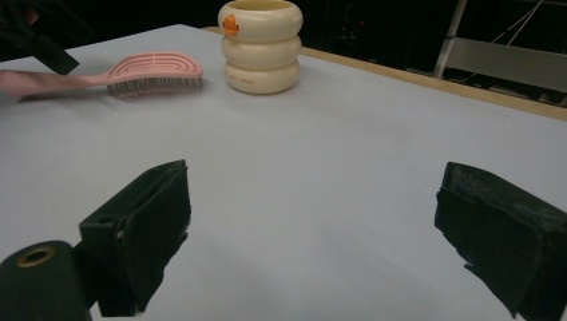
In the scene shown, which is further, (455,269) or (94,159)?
(94,159)

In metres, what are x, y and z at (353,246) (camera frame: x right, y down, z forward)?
(0.047, 0.058, 0.195)

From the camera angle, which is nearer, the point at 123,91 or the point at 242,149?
the point at 242,149

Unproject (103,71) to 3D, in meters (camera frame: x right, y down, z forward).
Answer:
(-0.271, -0.134, 0.436)

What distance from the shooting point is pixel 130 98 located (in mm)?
365

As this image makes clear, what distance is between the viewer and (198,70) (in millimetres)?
367

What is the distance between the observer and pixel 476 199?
0.07 m

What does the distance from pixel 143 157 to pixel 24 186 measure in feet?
0.30

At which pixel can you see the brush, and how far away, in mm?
[157,72], 349 mm

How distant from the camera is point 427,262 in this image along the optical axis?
185 mm

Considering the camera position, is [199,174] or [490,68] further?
[490,68]

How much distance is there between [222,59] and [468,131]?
370mm

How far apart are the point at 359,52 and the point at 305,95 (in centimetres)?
182.4

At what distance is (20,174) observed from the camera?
25.0 centimetres

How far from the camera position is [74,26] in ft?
1.22

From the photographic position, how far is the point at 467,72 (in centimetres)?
156.1

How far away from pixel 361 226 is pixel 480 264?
0.454ft

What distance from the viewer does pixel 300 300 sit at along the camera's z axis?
16.6 centimetres
